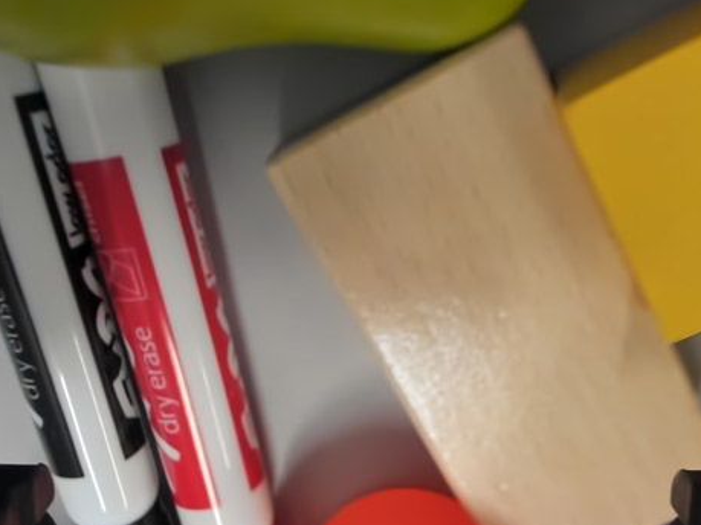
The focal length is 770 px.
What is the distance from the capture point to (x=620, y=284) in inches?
4.76

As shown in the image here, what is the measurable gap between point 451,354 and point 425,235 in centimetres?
2.1

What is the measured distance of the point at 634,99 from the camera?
106mm

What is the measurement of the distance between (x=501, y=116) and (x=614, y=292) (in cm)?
3.4

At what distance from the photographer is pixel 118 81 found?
4.78 inches

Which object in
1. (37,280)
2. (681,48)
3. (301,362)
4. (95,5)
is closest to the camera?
(95,5)

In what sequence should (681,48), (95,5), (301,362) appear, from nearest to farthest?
(95,5) → (681,48) → (301,362)

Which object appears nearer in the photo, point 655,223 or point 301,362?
point 655,223

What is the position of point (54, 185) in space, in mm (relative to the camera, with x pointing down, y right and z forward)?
(-12, -47, 126)

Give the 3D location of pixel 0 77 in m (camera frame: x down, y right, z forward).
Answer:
(-0.027, -0.051, 0.119)

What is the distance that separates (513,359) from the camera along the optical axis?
0.411ft

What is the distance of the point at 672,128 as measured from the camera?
10.6 cm

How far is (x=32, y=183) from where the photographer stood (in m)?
0.123

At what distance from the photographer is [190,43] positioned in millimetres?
97

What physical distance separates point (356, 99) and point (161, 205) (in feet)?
0.126

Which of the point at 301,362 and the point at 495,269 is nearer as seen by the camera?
the point at 495,269

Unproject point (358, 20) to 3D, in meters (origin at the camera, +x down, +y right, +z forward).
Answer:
(-0.032, 0.001, 0.104)

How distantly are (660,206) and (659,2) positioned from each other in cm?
4.3

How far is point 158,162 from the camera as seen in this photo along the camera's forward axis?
0.409 feet

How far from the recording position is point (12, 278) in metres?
0.125

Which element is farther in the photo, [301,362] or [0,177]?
[301,362]

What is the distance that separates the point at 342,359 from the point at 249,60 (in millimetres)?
58

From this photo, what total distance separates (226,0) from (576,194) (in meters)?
0.059
